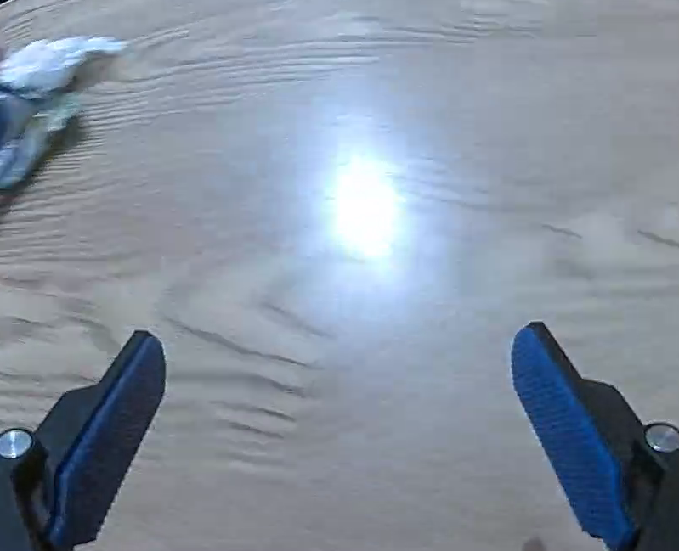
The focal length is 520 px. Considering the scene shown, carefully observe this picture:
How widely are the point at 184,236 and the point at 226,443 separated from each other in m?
0.101

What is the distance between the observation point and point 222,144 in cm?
26.5

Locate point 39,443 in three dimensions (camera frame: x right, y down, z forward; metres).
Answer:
(-0.049, 0.030, 0.074)

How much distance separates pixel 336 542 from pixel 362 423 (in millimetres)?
47

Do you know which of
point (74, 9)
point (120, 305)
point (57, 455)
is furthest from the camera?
point (74, 9)

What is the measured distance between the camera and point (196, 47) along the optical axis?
311mm

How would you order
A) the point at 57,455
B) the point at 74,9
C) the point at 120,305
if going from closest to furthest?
1. the point at 57,455
2. the point at 120,305
3. the point at 74,9

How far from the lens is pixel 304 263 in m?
0.225

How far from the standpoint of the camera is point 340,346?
0.206 meters

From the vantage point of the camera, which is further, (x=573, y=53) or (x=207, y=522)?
(x=573, y=53)

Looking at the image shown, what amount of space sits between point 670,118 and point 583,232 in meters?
0.092

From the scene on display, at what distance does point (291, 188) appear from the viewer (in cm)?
24.4

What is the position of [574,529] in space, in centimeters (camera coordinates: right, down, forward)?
(8.2, 9.4, 15.7)

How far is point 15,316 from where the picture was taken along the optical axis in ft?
0.784

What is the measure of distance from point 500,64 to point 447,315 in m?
0.148

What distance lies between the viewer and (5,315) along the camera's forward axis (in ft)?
0.790

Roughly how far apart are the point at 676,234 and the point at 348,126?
16.8cm

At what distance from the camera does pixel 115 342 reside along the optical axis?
8.78 inches

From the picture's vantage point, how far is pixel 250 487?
18.6 cm

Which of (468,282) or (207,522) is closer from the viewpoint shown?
(207,522)

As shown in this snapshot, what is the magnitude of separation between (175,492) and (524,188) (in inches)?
7.76

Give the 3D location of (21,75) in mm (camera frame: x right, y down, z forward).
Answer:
(-228, -134, 300)
